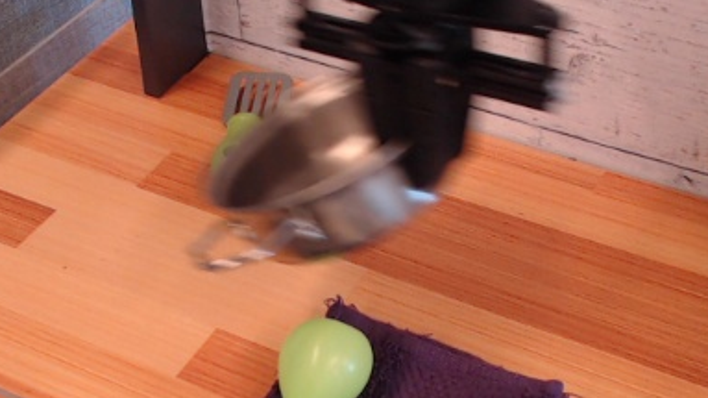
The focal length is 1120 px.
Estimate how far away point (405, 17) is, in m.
0.354
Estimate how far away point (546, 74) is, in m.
0.351
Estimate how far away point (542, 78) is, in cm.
35.0
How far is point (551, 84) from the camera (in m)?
0.353
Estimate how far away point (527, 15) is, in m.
0.344
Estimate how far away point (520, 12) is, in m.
0.346
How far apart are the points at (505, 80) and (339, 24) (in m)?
0.067
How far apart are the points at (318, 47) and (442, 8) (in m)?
0.059
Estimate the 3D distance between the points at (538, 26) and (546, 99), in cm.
2.5
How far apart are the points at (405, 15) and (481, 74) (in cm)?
3.1
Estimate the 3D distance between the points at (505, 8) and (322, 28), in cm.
7.0
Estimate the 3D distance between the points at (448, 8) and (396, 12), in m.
0.016
